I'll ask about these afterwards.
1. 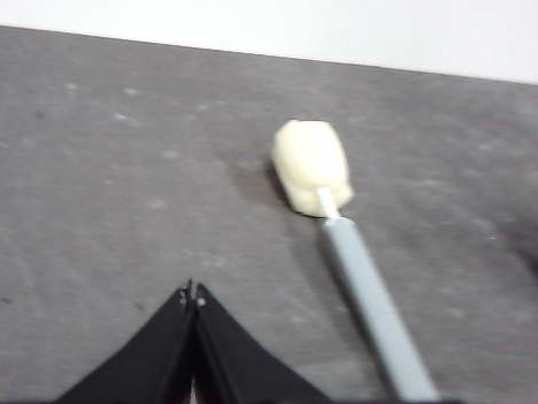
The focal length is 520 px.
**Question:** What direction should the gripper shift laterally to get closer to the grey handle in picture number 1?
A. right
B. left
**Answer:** A. right

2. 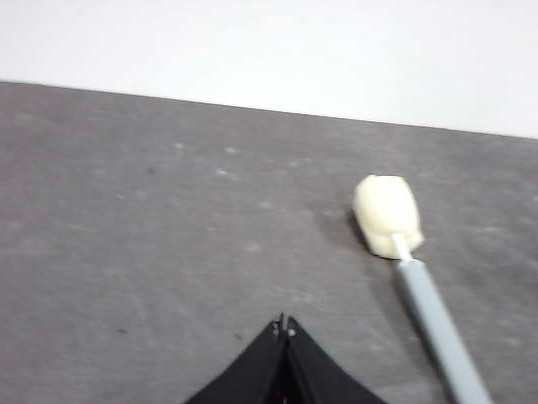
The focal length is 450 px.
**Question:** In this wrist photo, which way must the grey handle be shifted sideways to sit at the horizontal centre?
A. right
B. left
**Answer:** B. left

